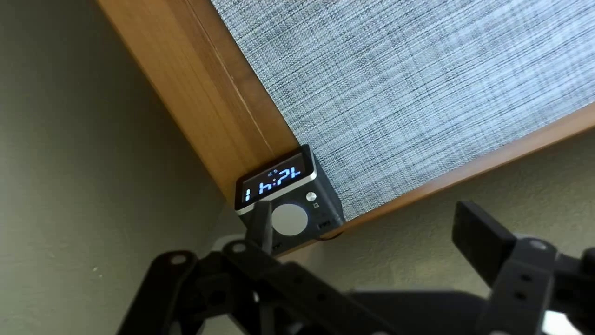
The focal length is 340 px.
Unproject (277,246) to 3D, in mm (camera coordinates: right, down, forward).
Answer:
(-24, 84, 374)

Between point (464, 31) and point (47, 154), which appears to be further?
point (47, 154)

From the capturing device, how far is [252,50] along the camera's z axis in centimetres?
36.0

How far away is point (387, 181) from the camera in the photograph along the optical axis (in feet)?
1.356

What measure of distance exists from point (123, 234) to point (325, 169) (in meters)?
0.385

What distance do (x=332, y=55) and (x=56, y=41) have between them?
0.480 m

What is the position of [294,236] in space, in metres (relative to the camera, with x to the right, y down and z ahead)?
(-0.006, 0.072, 0.370)

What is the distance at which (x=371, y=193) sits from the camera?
1.374 ft

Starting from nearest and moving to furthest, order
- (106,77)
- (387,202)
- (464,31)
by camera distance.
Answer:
(464,31), (387,202), (106,77)

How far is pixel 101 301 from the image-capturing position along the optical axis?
503 mm

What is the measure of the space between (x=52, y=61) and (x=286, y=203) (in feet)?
1.524

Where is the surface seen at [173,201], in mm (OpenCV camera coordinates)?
(-276, 70, 743)

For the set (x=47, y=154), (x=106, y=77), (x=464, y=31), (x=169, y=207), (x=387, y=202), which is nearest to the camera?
(x=464, y=31)

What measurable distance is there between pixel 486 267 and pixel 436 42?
0.948 feet

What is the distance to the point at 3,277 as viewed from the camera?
15.40 inches

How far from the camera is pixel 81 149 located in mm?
542

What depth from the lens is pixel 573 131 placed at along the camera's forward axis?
393 mm

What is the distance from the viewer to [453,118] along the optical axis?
1.265 ft

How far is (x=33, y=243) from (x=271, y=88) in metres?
0.362

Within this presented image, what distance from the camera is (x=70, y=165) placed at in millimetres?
514

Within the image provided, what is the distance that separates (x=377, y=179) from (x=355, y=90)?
112mm

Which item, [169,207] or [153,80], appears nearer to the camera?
[153,80]

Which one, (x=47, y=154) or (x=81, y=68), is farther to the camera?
(x=81, y=68)
